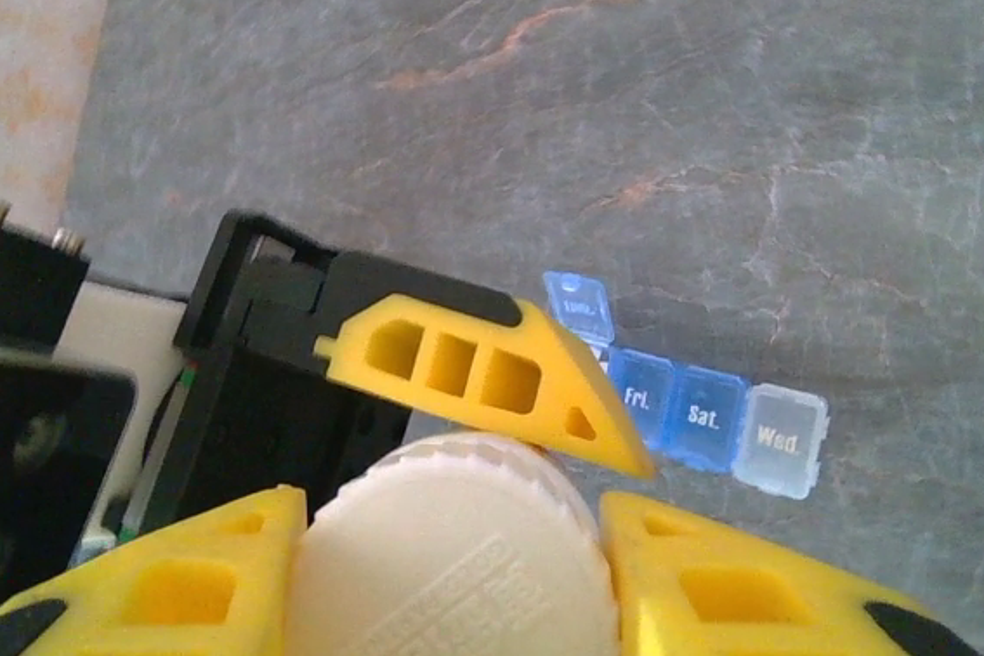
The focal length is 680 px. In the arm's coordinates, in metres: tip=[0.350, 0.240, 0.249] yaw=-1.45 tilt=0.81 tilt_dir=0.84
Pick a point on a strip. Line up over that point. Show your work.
Strip: pixel (698, 420)
Where the gripper would land: (464, 527)
Gap right in the picture ≈ -0.028 m, ignoring height (the point only appears right of the landing spot because of the viewpoint)
Gap up in the picture ≈ -0.003 m
Picture right, in the arm's axes = (cos(yaw), sin(yaw)) = (cos(-1.45), sin(-1.45)) = (0.121, -0.993)
Picture up, in the arm's axes = (-sin(yaw), cos(yaw)) = (0.993, 0.121)
Move = gap right * picture right + gap up * picture up = -0.028 * (0.121, -0.993) + (-0.003) * (0.993, 0.121) = (-0.006, 0.027) m
Target = tip + move = (0.350, 0.240) + (-0.006, 0.027) = (0.344, 0.267) m
Length of the move = sqrt((-0.006)^2 + 0.027^2) = 0.028 m
Lined up before the move (within 0.02 m)? 0.028 >= 0.02, so no
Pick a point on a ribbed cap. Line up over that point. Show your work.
Ribbed cap: pixel (455, 573)
Where the gripper would land: (464, 527)
Gap right in the picture ≈ 0.008 m
Gap up in the picture ≈ -0.002 m
Picture right, in the arm's axes = (cos(yaw), sin(yaw)) = (cos(-1.45), sin(-1.45)) = (0.121, -0.993)
Picture up, in the arm's axes = (-sin(yaw), cos(yaw)) = (0.993, 0.121)
Move = gap right * picture right + gap up * picture up = 0.008 * (0.121, -0.993) + (-0.002) * (0.993, 0.121) = (-0.001, -0.008) m
Target = tip + move = (0.350, 0.240) + (-0.001, -0.008) = (0.349, 0.232) m
Length of the move = sqrt((-0.001)^2 + (-0.008)^2) = 0.008 m
Lined up before the move (within 0.02 m)? 0.008 < 0.02, so yes
